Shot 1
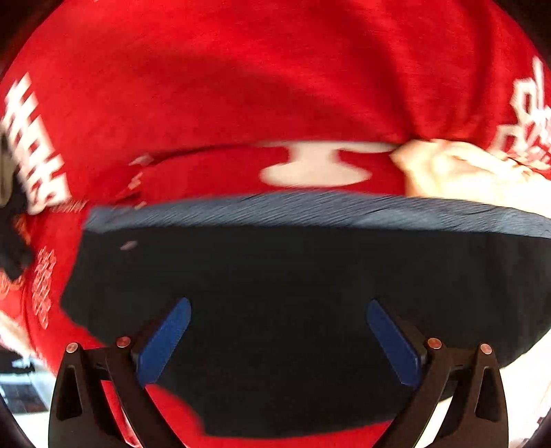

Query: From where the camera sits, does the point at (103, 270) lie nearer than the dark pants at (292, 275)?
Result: no
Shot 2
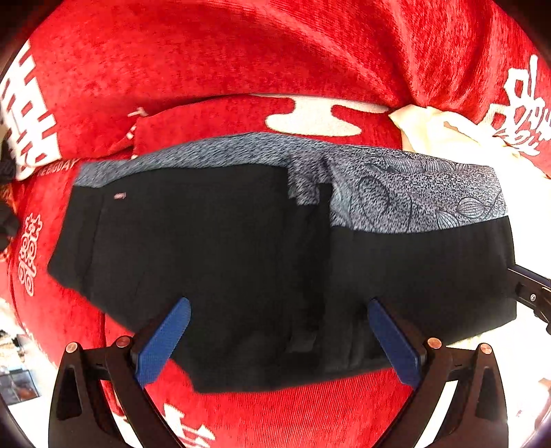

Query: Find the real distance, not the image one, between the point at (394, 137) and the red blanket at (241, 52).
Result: 17.0 centimeters
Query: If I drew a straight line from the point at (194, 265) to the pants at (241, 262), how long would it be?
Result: 3.9 centimeters
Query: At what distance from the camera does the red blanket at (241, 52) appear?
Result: 13.3 centimeters
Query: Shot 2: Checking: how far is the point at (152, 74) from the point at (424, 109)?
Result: 29.0 centimeters
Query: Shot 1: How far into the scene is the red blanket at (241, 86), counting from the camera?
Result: 14.3 centimeters
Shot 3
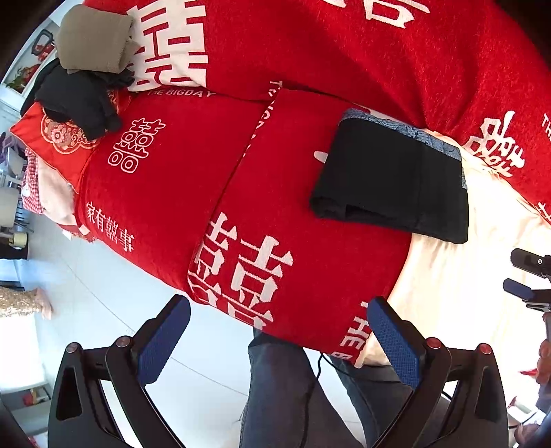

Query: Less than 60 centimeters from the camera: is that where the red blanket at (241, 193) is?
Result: yes
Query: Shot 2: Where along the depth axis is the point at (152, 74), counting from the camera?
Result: 14.9 centimeters
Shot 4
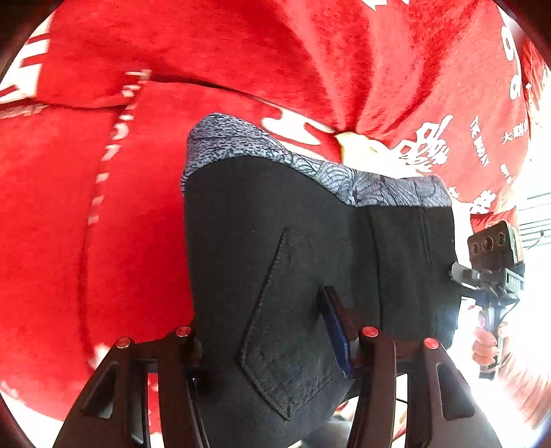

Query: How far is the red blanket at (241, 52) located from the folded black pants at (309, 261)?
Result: 23.7 centimeters
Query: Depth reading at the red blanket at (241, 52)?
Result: 17.4 centimeters
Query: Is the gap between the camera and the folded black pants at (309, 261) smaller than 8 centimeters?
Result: no
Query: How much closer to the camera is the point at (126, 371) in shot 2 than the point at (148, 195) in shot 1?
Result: 19.6 centimeters
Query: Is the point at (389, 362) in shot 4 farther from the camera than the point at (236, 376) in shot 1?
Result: no
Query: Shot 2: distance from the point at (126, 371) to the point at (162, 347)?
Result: 2.8 centimeters
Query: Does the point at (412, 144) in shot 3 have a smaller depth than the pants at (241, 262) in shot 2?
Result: no
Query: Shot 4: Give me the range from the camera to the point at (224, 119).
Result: 11.5 centimeters
